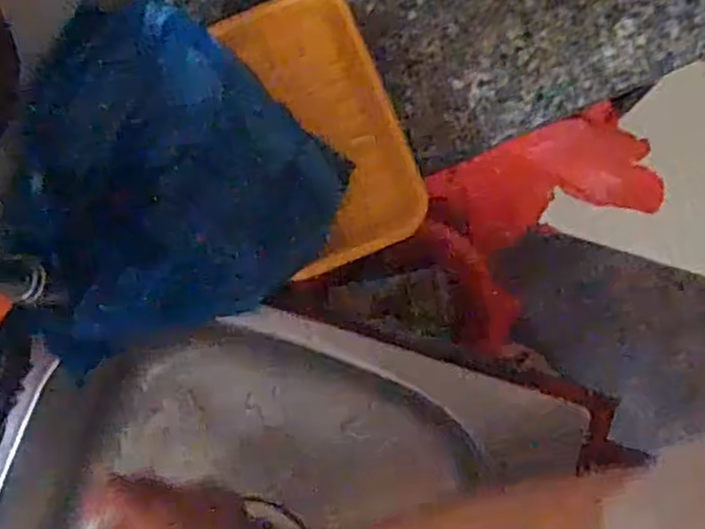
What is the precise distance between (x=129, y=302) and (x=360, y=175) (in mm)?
167

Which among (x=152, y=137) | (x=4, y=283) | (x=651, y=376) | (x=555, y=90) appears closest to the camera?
(x=4, y=283)

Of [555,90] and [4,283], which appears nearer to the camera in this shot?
[4,283]

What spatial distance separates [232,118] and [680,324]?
102.8cm

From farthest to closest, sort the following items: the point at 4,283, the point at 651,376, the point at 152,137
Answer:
the point at 651,376 → the point at 152,137 → the point at 4,283

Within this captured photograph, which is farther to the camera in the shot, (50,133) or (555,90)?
(555,90)

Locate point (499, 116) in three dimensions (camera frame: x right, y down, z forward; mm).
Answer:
(96, -98, 485)

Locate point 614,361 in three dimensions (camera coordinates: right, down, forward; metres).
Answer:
(0.445, 0.166, 1.240)

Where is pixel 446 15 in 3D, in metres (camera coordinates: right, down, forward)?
(0.062, -0.167, 0.496)

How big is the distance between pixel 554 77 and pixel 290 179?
0.615 feet

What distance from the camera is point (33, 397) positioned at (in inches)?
18.06

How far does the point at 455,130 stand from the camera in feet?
1.585

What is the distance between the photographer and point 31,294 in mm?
383

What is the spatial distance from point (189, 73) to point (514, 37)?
219mm

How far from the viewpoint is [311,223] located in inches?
18.09

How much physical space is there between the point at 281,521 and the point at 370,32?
380mm

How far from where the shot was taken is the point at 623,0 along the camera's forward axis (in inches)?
19.47

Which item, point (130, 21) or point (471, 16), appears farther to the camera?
point (471, 16)

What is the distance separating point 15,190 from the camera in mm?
363

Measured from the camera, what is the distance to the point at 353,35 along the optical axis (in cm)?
47.0

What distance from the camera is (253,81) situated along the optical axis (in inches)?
17.66

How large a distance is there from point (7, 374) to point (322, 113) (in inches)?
10.61

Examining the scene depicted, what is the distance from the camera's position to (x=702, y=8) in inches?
19.44
